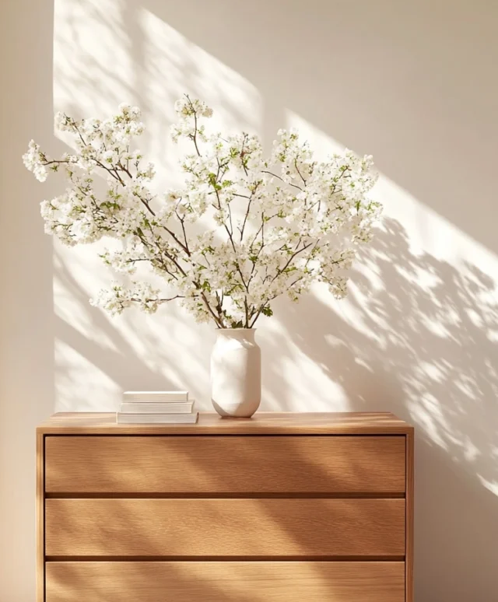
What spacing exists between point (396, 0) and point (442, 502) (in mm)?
1771

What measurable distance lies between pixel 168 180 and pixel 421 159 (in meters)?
0.89

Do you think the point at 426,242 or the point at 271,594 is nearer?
the point at 271,594

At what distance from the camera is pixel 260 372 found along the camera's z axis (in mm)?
2618

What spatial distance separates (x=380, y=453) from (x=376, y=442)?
0.12ft

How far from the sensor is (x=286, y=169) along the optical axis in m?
2.58

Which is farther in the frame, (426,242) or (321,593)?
(426,242)

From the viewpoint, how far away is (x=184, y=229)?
2.86m

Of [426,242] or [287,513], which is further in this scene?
[426,242]

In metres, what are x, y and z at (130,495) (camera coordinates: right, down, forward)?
(-0.35, 0.58, 2.43)

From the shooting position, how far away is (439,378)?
9.52ft

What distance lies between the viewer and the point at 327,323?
291 centimetres

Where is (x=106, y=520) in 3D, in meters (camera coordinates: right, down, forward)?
(-0.42, 0.65, 2.41)

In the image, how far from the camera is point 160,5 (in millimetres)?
2931

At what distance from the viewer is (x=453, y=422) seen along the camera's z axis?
290 cm

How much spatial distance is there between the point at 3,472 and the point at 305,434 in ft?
3.78

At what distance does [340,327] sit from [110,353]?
0.82 meters

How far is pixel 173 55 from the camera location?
2.93 metres

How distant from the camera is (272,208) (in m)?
2.56

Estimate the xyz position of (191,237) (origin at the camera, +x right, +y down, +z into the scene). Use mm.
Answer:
(-201, -223, 2917)

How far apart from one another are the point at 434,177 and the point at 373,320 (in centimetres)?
55
